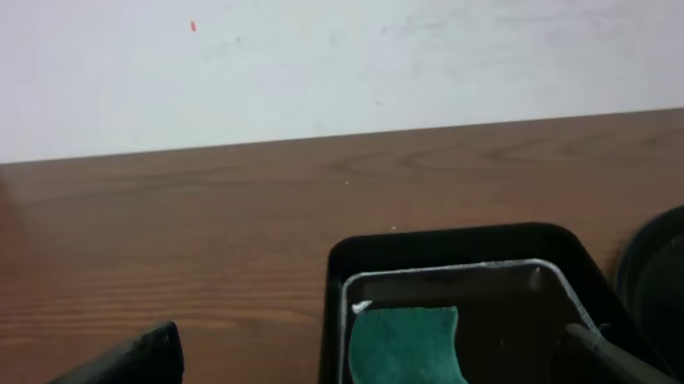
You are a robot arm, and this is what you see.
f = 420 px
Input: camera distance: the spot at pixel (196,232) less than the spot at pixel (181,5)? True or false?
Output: true
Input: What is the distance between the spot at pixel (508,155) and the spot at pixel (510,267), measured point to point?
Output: around 218 millimetres
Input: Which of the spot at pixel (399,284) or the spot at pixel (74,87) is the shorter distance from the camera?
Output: the spot at pixel (399,284)
